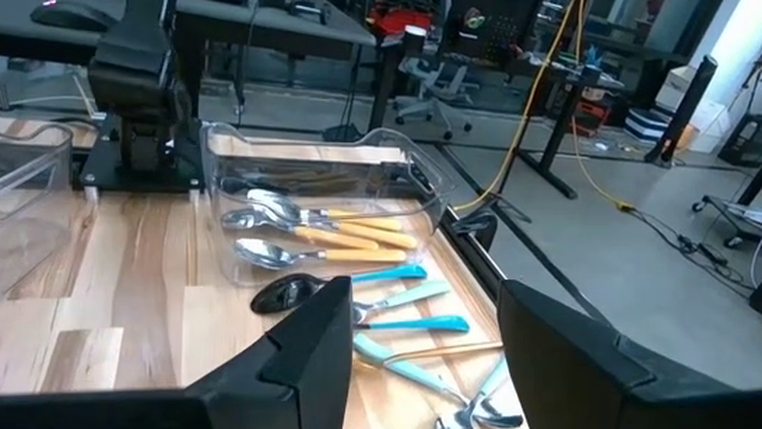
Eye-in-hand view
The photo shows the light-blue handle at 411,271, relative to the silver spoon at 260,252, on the right.
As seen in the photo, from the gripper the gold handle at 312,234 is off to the left.
